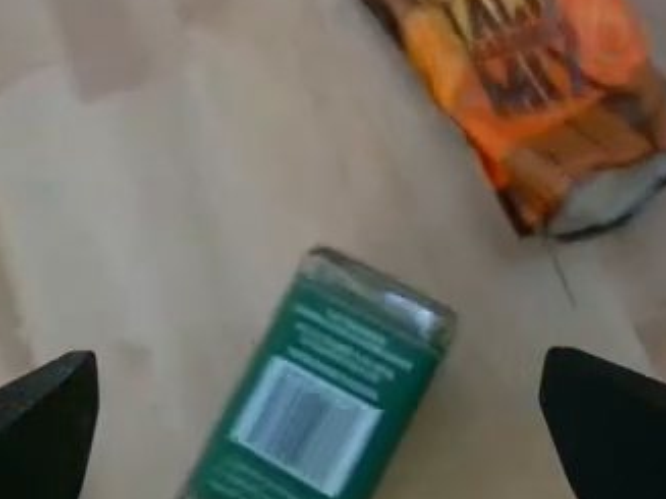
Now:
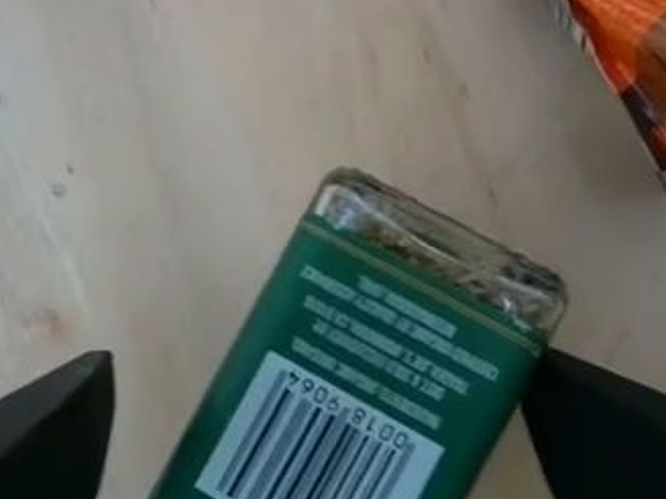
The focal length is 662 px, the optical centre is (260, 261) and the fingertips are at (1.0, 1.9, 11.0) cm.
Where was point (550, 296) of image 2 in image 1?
[444, 320]
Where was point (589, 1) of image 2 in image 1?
[477, 132]
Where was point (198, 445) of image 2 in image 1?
[232, 414]
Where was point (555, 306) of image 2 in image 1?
[447, 326]
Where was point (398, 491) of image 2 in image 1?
[353, 437]
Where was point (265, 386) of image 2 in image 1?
[271, 377]
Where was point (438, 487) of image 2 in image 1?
[379, 434]
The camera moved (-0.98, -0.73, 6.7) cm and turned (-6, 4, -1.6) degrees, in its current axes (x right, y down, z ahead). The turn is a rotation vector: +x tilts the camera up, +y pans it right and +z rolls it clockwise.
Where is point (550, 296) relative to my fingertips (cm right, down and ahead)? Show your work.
In image 1: (444, 320)
Lens distortion: small
With the camera's turn undone = (444, 320) rotated by (6, -4, 1.6) degrees = (394, 254)
Shift in x = 394 - 550 = -156 px
Pixels from centre = 394 - 260 = 134 px
Depth = (focal length * move right - pixels from centre * move ahead) / shift = (662 * (-0.98) - 134 * 6.7) / (-156) = (-648.76 - 897.8) / (-156) = -1546.56 / (-156) = 9.9 cm
Right of the camera = (x - centre x) * depth / focal length = (550 - 260) * 9.9 / 662 = 4.3 cm
Down from the camera = (y - centre y) * depth / focal length = (296 - 261) * 9.9 / 662 = 0.5 cm
From the fingertips = (right, down, depth) - fingertips = (4.3, 0.5, 9.9) - (1.0, 1.9, 11.0) = (3.3, -1.4, -1.1) cm
Would the fingertips close on that exact spot? maybe
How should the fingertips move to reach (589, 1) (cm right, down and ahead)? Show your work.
In image 1: (477, 132)
Lens distortion: small
With the camera's turn undone = (477, 132) rotated by (6, -4, 1.6) degrees = (436, 67)
Shift in x = 436 - 589 = -153 px
Pixels from centre = 436 - 260 = 176 px
Depth = (focal length * move right - pixels from centre * move ahead) / shift = (662 * (-0.98) - 176 * 6.7) / (-153) = (-648.76 - 1179.2) / (-153) = -1827.96 / (-153) = 11.9 cm
Right of the camera = (x - centre x) * depth / focal length = (589 - 260) * 11.9 / 662 = 5.9 cm
Down from the camera = (y - centre y) * depth / focal length = (1 - 261) * 11.9 / 662 = -4.7 cm
From the fingertips = (right, down, depth) - fingertips = (5.9, -4.7, 11.9) - (1.0, 1.9, 11.0) = (4.9, -6.6, 0.9) cm
Would the fingertips close on that exact spot? no
